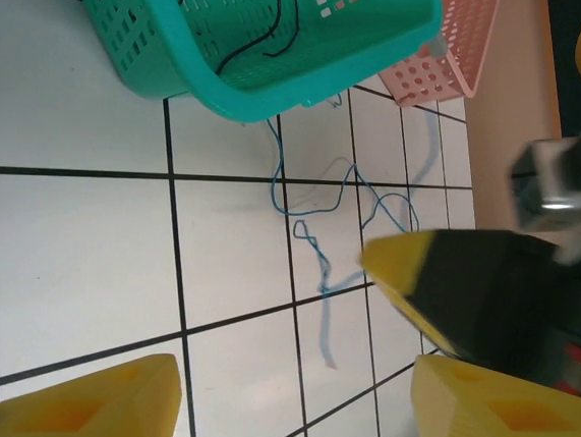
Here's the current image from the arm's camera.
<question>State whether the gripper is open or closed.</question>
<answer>It is open.</answer>
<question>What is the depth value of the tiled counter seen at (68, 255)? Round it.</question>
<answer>Roughly 0.21 m</answer>
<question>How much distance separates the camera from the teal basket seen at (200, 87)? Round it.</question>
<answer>Roughly 0.15 m</answer>
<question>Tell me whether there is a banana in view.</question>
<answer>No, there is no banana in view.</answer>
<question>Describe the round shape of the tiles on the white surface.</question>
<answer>The tiles are not round; they have straight edges with dark lines between them.</answer>
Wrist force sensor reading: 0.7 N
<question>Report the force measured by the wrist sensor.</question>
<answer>The wrist force sensor reads 0.7 N.</answer>
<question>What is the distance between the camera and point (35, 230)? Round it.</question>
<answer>Roughly 0.20 m</answer>
